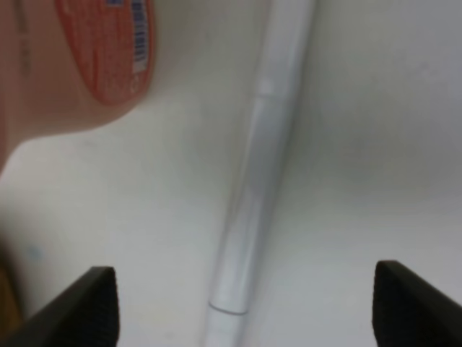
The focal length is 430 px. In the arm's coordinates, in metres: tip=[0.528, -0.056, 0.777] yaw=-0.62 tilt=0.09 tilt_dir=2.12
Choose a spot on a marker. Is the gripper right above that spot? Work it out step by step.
Marker: pixel (263, 166)
Going straight down, the gripper lands at: (253, 206)
Gap right in the image ≈ 0.004 m
Gap up in the image ≈ 0.017 m
Image right, in the arm's axes = (cos(yaw), sin(yaw)) = (cos(-0.62), sin(-0.62)) = (0.814, -0.581)
Image up, in the arm's axes = (-sin(yaw), cos(yaw)) = (0.581, 0.814)
Move = gap right × image right + gap up × image up = 0.004 × (0.814, -0.581) + 0.017 × (0.581, 0.814) = (0.013, 0.012) m
New position = tip + move = (0.528, -0.056) + (0.013, 0.012) = (0.541, -0.044) m
Length of the move = √(0.013² + 0.012²) = 0.018 m
Lined up (within 0.02 m)? 0.018 < 0.02, so yes
